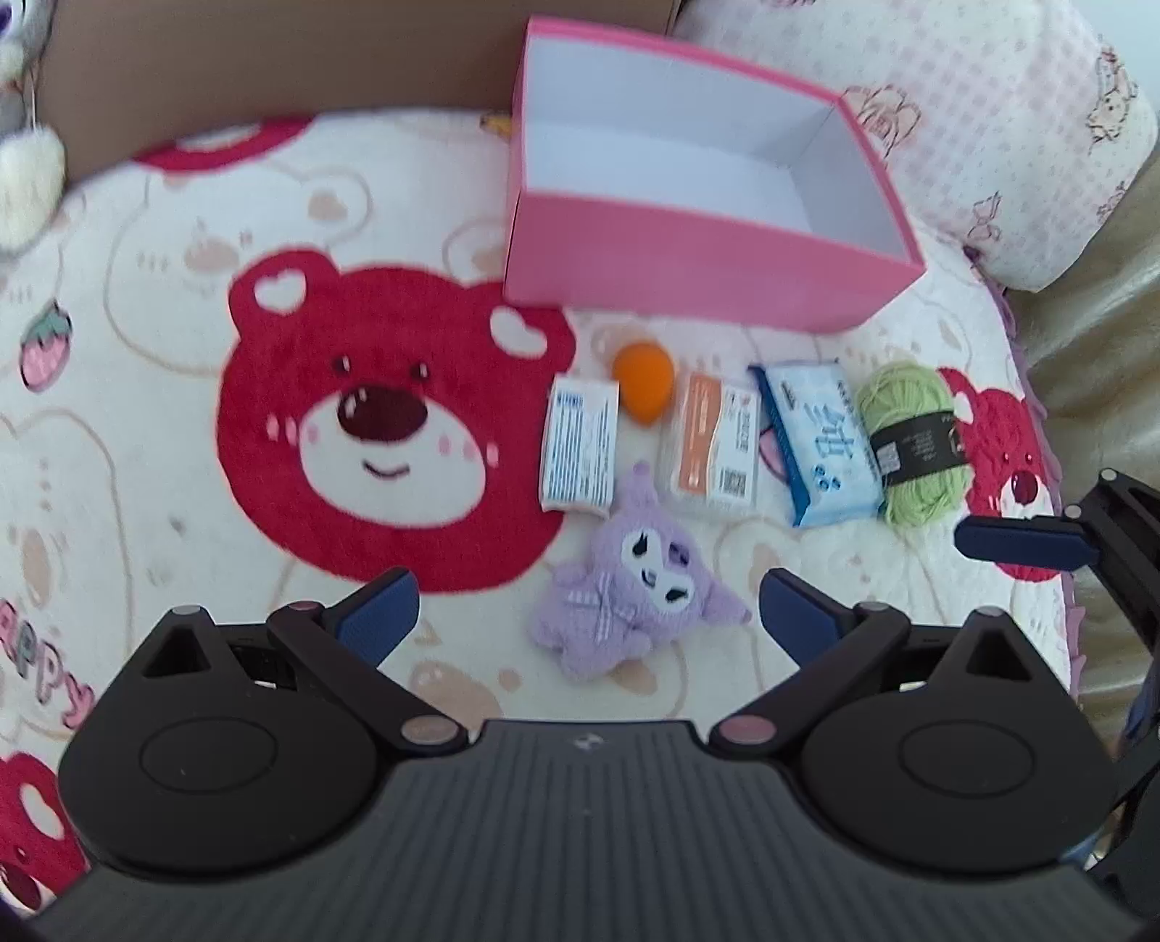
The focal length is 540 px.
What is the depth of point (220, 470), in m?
0.270
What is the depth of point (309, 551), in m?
0.269
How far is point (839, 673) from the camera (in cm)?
7.0
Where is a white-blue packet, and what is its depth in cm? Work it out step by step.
Location: (580, 450)
Opposite edges: (542, 442), (615, 448)
Size in pixels = √((615 − 542)² + (448 − 442)²) = 73 px
Physical size ≈ 4.3 cm
Distance from the camera = focal length × physical size / size in pixels = 540 × 4.3 / 73 = 31.8 cm
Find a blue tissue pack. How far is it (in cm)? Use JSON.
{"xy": [819, 442], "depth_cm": 34.7}
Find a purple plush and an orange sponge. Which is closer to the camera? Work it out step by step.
Purple plush: at (631, 588), depth ≈ 27.1 cm
Orange sponge: at (644, 381), depth ≈ 33.2 cm
Comparison: 27.1 < 33.2
Closer to the camera: purple plush
